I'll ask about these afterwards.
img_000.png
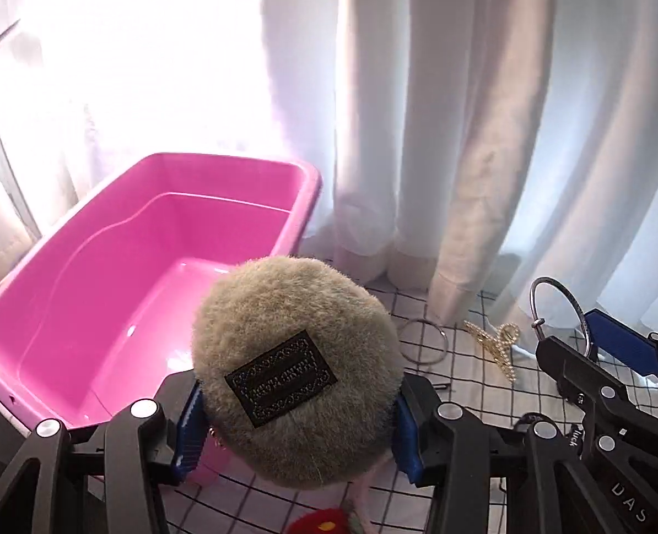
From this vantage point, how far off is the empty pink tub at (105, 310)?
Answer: 34.7 centimetres
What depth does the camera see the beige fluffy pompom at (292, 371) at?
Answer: 8.5 centimetres
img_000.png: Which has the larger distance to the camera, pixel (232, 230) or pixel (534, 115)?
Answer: Pixel (232, 230)
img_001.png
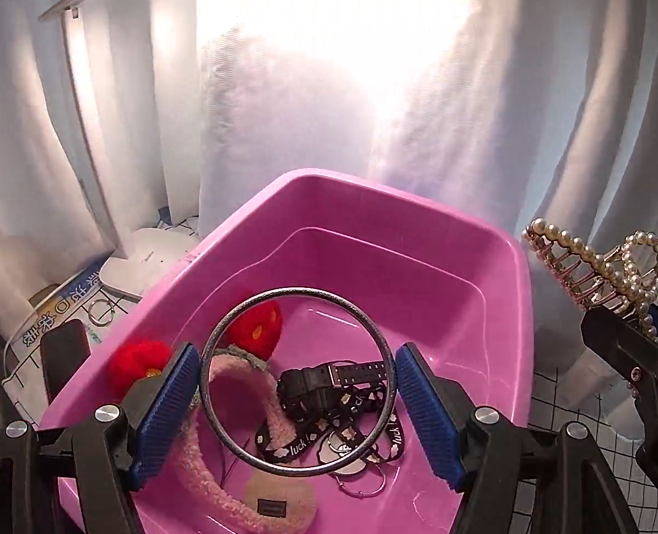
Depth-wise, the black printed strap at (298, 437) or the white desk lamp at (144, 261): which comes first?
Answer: The black printed strap
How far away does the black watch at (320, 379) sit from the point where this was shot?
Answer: 30.2 centimetres
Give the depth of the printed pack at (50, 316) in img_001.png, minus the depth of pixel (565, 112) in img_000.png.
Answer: 8.6 centimetres
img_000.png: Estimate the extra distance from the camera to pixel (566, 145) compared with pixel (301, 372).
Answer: 22.2 centimetres
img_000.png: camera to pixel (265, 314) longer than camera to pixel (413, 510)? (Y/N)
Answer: N
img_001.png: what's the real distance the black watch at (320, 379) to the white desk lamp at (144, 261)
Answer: 32.7 centimetres
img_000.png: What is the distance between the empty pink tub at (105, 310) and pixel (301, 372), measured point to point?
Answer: 37.4 centimetres
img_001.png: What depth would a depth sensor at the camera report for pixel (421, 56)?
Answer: 23.6 centimetres
